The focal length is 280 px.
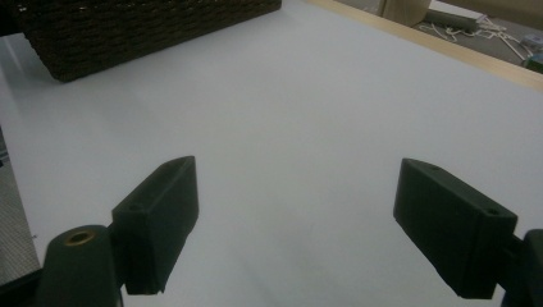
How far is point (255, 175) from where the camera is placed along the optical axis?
0.245 m

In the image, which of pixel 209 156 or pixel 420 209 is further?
pixel 209 156

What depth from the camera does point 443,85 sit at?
338 mm

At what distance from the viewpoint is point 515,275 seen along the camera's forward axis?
0.204 ft

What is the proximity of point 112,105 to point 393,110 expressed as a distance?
1.035 feet

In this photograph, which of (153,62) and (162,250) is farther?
(153,62)

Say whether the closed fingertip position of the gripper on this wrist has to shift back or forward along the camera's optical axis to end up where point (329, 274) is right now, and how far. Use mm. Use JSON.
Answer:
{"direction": "forward", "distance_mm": 75}

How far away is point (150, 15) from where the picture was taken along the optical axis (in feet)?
1.186

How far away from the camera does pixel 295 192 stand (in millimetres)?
233

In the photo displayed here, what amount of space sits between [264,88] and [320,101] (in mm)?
69

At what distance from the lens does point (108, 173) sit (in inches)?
9.79

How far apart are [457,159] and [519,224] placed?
69mm

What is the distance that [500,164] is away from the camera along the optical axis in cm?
25.1

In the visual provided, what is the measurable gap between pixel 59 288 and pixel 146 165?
21.8 centimetres

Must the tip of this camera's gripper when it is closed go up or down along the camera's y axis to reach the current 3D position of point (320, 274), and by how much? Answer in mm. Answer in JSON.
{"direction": "down", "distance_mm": 73}

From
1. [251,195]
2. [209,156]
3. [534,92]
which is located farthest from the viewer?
[534,92]

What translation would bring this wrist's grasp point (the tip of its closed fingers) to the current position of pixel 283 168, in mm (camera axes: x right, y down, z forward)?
(3, 4, 137)

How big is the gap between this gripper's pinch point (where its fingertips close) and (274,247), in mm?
107

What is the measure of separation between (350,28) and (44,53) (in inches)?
16.50

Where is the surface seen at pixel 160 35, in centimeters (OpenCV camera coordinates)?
(-15.2, -16.6, 38.4)

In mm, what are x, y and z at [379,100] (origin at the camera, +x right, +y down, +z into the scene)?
(125, -62, 317)

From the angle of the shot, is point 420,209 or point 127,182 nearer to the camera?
point 420,209

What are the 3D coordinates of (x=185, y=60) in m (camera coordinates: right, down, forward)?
(-0.116, -0.128, 0.378)

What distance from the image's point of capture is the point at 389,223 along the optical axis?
213mm

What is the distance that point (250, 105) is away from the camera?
312mm

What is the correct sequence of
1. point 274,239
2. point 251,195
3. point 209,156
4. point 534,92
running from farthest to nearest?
1. point 534,92
2. point 209,156
3. point 251,195
4. point 274,239

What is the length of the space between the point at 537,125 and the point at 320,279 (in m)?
0.288
